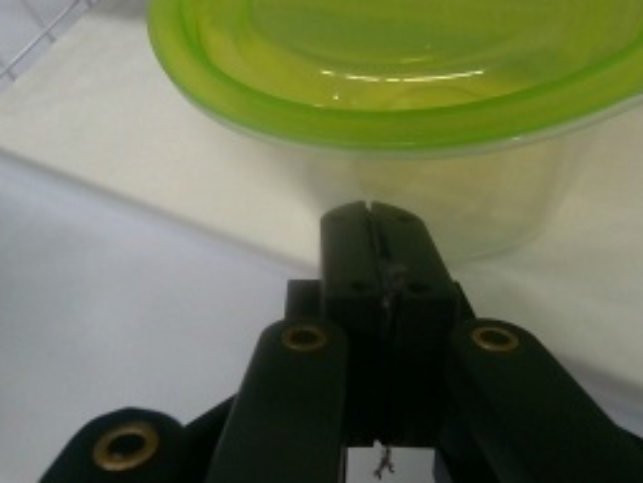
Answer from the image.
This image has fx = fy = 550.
Okay, point column 428, row 382 versus point column 494, row 181: which one's closer to the camera?
=> Point column 428, row 382.
I want to know how far point column 430, row 283 is from the camera.
=> Roughly 8.2 cm.
Is it the case that point column 499, row 227 lies farther from the camera than point column 440, row 298?
=> Yep.
What's the distance from my viewpoint to point column 146, row 382?
=> Roughly 15.2 cm.
